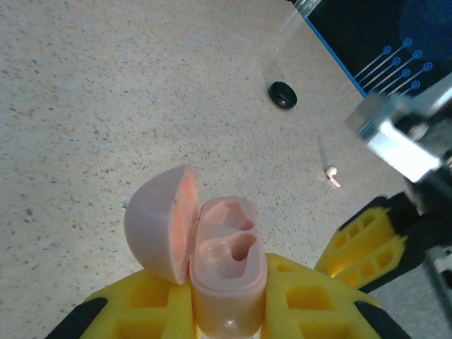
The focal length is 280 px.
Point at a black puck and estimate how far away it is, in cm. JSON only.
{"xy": [283, 94], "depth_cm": 41.6}
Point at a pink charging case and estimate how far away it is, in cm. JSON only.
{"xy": [227, 263], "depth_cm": 7.4}
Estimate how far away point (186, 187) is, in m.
0.084
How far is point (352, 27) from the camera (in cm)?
71.5
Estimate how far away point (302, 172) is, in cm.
37.4
